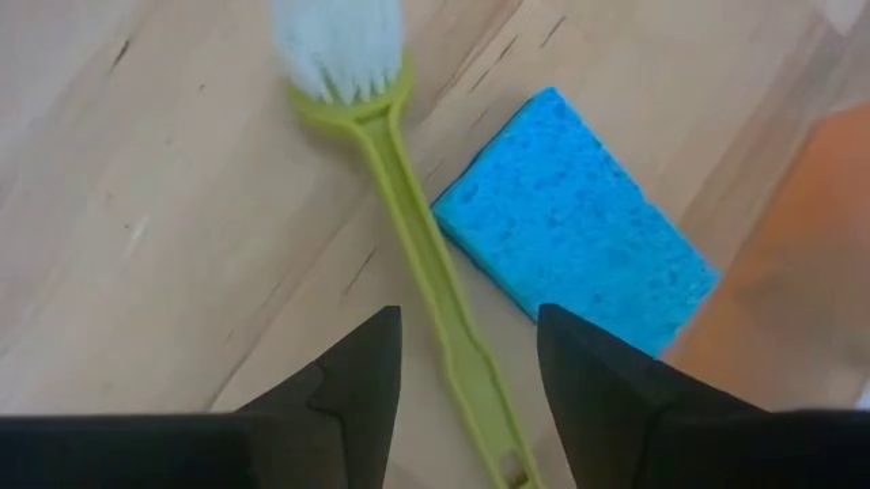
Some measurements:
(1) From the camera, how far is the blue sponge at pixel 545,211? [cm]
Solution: 15.6 cm
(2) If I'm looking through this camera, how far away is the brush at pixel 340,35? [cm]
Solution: 11.8 cm
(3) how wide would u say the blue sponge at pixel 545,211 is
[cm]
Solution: 6.2 cm
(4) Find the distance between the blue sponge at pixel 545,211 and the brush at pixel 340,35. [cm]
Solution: 8.7 cm
